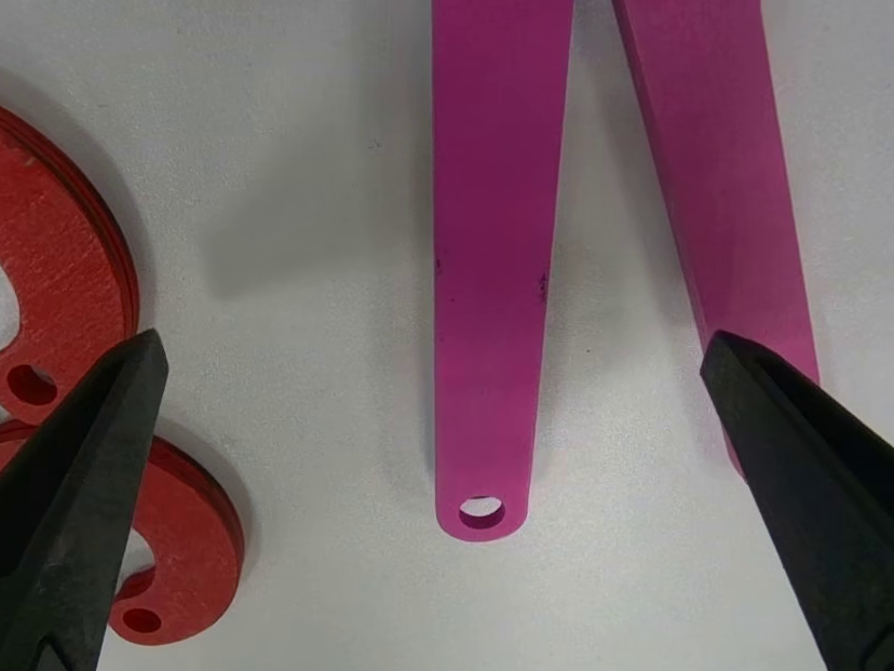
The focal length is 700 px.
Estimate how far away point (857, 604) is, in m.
0.08
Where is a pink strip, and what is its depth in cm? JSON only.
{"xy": [502, 39], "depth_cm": 9.9}
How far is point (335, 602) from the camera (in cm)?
18.2
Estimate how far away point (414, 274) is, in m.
0.13
